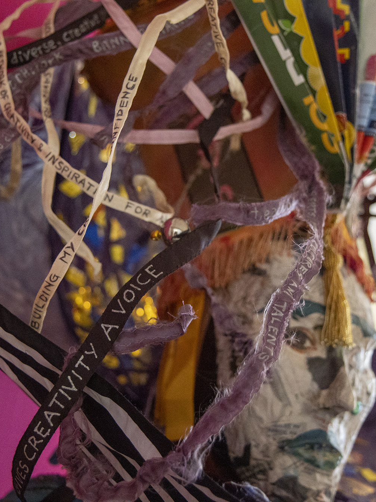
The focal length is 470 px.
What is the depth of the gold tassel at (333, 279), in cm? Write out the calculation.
Edges: (327, 215), (337, 345)
Actual size: about 12.8 cm
Size in pixels = sqrt((337 - 327)^2 + (345 - 215)^2) = 130 px
Depth = focal length * actual size / size in pixels = 470 * 12.8 / 130 = 46.3 cm
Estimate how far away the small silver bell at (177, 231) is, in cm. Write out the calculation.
Edges: (163, 234), (187, 223)
Actual size: about 2.6 cm
Size in pixels = sqrt((187 - 163)^2 + (234 - 223)^2) = 26 px
Depth = focal length * actual size / size in pixels = 470 * 2.6 / 26 = 47.0 cm
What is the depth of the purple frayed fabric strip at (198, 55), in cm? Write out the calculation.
Edges: (234, 12), (148, 111)
Actual size: about 12.7 cm
Size in pixels = sqrt((234 - 148)^2 + (111 - 12)^2) = 131 px
Depth = focal length * actual size / size in pixels = 470 * 12.7 / 131 = 45.6 cm
